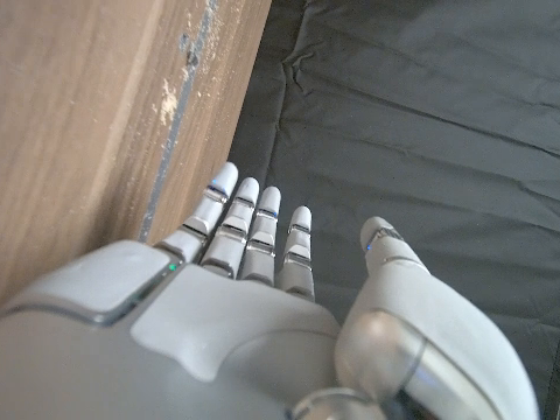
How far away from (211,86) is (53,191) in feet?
0.782

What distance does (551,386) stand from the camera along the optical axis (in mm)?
559

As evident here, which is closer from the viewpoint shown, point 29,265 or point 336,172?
point 29,265

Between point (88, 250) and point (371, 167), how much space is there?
0.506 m

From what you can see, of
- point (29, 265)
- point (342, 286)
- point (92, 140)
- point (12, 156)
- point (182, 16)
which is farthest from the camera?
point (342, 286)

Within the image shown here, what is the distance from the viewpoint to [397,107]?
1.840ft

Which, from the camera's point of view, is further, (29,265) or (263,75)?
(263,75)

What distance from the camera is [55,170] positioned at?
0.135 metres

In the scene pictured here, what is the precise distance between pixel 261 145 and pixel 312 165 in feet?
0.360

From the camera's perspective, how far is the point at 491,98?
0.578 m

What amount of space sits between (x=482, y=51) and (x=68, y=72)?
0.773 meters

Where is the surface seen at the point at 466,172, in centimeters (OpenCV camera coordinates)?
(41.8, -7.8, 56.5)

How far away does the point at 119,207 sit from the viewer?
0.197 m

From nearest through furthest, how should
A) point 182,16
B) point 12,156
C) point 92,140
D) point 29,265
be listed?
point 12,156 → point 29,265 → point 92,140 → point 182,16

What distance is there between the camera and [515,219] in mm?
569

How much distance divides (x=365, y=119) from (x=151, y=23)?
18.27 inches

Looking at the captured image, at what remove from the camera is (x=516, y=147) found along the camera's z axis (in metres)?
0.576

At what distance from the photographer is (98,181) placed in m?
0.168

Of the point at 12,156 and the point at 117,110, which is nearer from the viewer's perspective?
the point at 12,156

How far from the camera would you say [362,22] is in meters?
0.568

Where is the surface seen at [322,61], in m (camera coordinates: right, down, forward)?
(0.092, -0.290, 0.555)

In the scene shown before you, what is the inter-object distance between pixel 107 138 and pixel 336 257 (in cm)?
45.2

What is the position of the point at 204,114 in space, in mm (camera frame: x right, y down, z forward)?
(-93, -109, 333)
